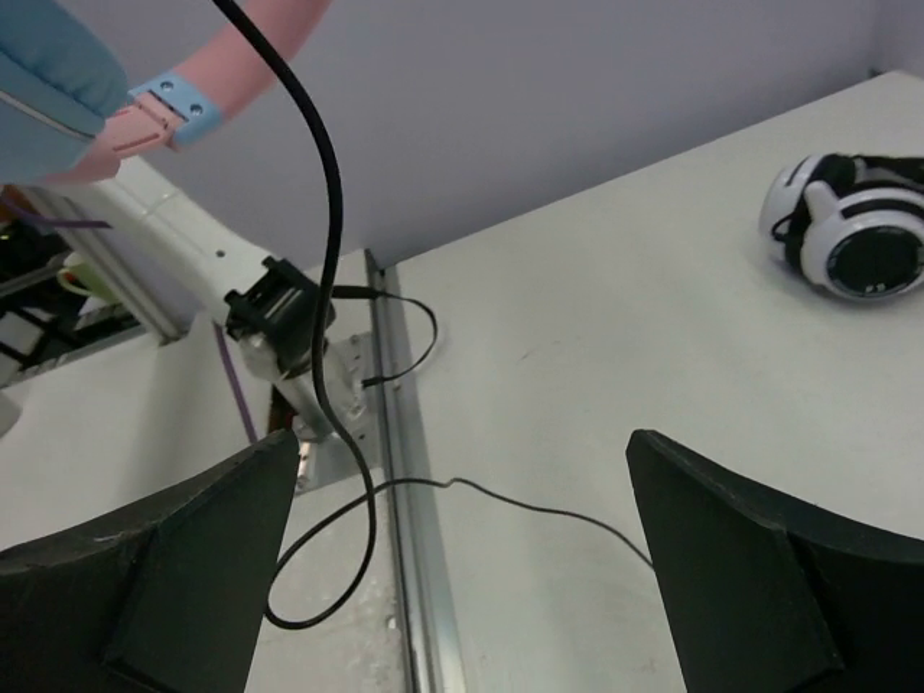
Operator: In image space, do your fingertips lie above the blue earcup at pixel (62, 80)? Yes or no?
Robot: no
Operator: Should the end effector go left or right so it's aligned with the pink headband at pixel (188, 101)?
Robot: left
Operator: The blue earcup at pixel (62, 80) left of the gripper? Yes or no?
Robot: yes
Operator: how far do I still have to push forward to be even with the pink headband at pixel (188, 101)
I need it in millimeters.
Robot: 136 millimeters
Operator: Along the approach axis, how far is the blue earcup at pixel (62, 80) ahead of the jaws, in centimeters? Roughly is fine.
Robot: 5 centimeters
